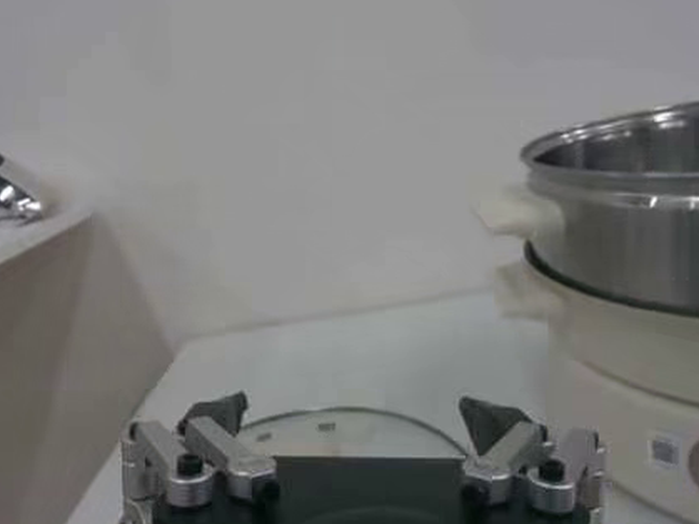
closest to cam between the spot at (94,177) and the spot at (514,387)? The spot at (514,387)
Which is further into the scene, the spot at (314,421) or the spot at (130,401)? The spot at (130,401)
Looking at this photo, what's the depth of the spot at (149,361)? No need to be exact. 75 centimetres
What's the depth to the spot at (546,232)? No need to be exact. 34 centimetres
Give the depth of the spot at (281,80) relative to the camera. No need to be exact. 64 centimetres
